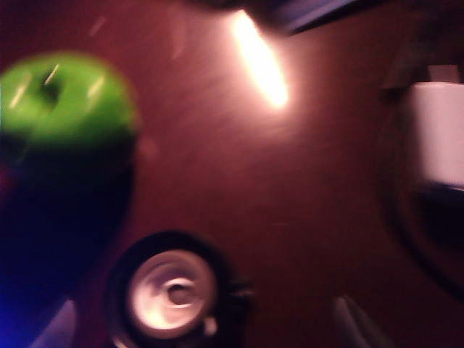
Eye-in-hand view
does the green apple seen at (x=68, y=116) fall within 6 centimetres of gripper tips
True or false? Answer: false
